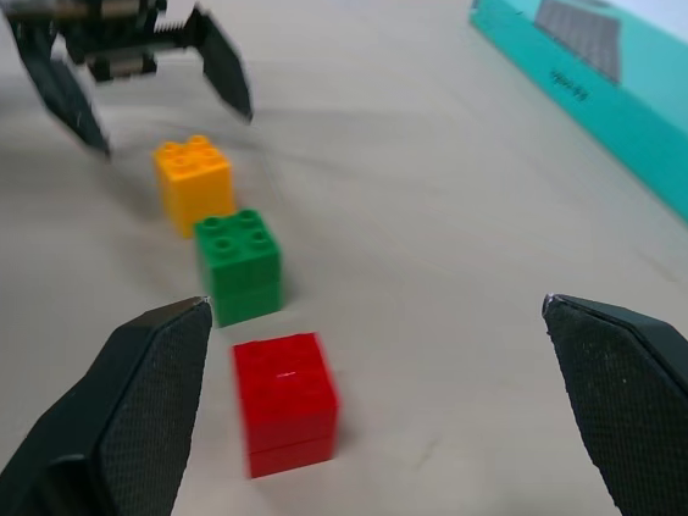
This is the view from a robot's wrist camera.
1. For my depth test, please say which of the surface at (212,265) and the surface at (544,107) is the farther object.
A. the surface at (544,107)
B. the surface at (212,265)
A. the surface at (544,107)
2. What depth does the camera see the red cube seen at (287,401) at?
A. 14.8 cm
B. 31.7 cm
A. 14.8 cm
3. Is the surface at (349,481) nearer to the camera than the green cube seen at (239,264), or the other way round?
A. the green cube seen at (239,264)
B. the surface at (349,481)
B. the surface at (349,481)
